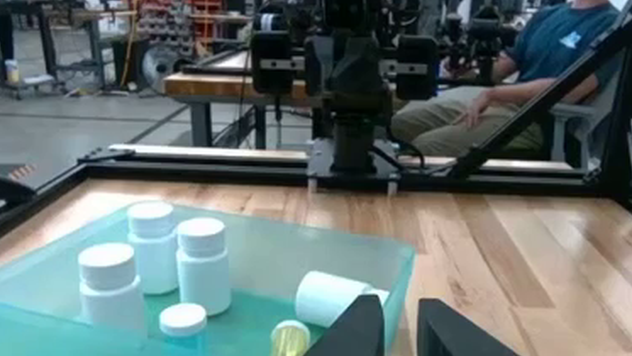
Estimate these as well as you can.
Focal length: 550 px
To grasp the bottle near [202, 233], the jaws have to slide left.
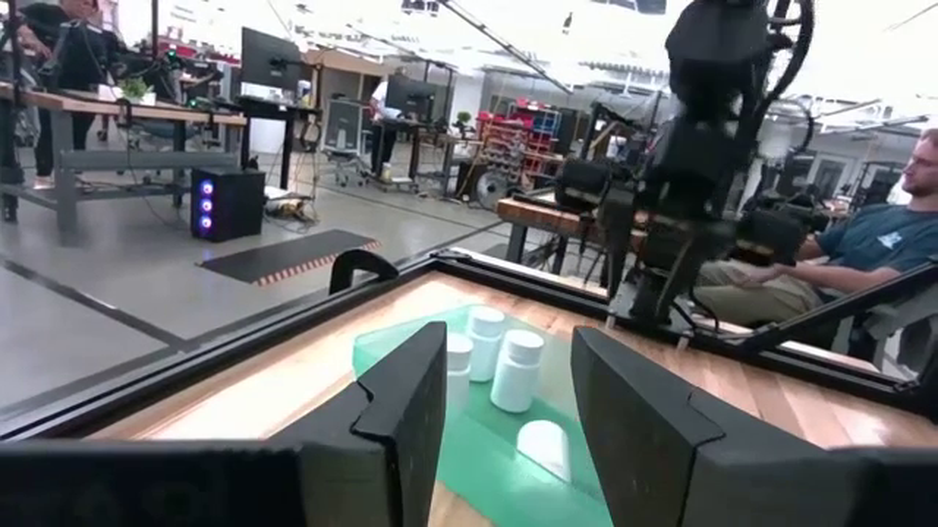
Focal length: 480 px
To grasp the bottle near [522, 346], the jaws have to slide right.
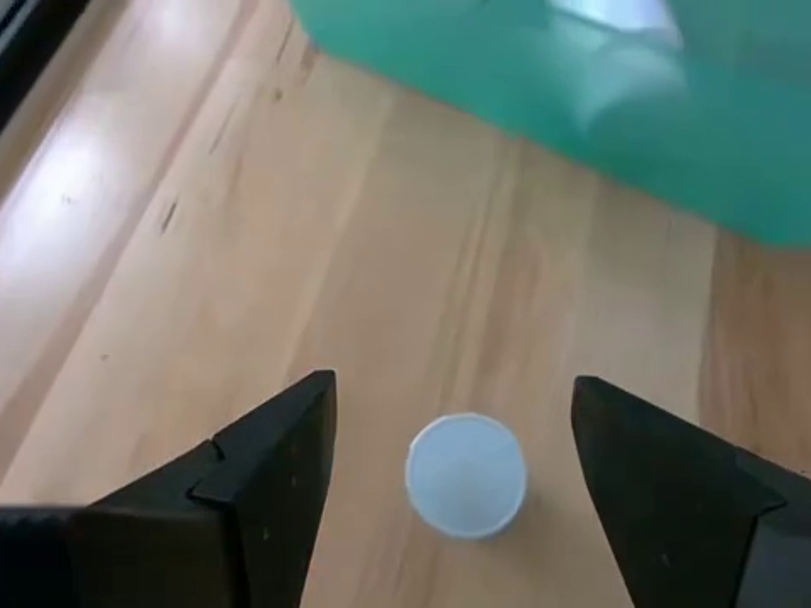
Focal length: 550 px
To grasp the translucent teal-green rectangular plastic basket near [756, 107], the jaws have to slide right.
